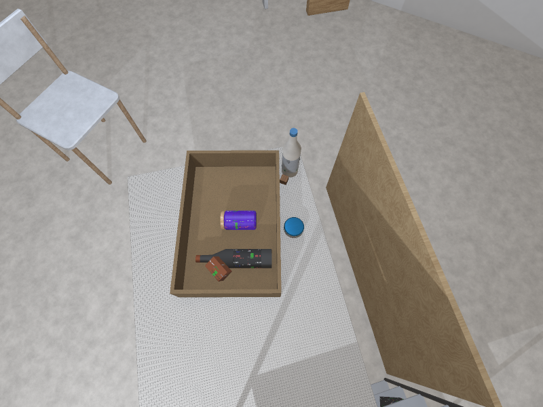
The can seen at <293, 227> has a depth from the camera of one hundred thirty-one centimetres.
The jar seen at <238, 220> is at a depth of one hundred twenty-seven centimetres.
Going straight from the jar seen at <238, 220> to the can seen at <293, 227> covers twenty-three centimetres.
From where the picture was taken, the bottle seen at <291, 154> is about one hundred twenty-six centimetres away.
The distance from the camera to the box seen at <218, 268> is one hundred seventeen centimetres.
